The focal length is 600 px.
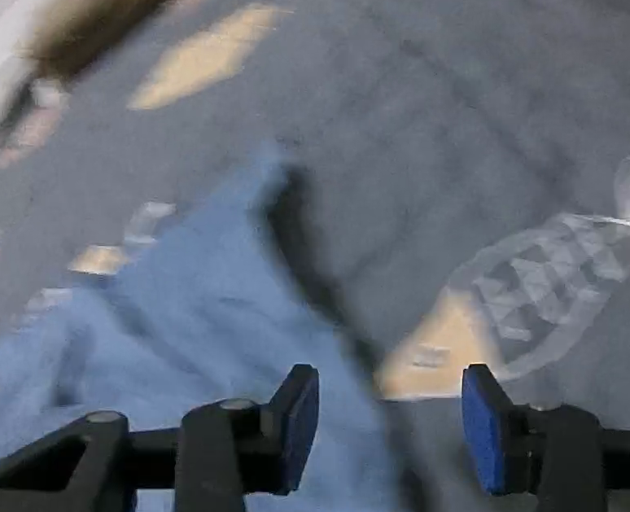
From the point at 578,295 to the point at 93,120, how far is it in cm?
87.2

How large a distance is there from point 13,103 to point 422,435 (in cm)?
163.7

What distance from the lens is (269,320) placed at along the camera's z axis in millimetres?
276

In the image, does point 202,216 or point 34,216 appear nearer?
point 202,216

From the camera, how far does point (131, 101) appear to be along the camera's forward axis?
0.829 meters

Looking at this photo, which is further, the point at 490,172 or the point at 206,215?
the point at 206,215

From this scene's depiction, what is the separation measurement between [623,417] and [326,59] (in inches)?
15.31

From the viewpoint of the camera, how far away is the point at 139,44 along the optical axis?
112.3cm

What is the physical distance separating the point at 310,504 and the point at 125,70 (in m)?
0.992

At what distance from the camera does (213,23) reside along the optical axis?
0.863m

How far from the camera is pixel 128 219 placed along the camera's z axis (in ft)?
1.663

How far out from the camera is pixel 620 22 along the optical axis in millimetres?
274

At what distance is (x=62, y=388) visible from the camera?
0.364m

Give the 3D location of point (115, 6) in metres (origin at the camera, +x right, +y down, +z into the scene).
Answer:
(-0.464, -0.551, 1.236)

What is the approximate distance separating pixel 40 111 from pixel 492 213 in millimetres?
1412

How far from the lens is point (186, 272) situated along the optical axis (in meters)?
0.357

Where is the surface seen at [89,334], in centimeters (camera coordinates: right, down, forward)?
(-15.3, 5.3, 38.6)

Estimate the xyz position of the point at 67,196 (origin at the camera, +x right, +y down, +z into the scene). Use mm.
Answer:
(-302, -69, 694)

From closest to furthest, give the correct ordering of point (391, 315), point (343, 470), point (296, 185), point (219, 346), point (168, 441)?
point (168, 441), point (343, 470), point (391, 315), point (219, 346), point (296, 185)

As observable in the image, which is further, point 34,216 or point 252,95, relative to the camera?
point 34,216

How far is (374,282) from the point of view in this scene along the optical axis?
266mm

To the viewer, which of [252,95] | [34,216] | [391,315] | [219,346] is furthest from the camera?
[34,216]

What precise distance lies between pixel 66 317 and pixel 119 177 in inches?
8.77
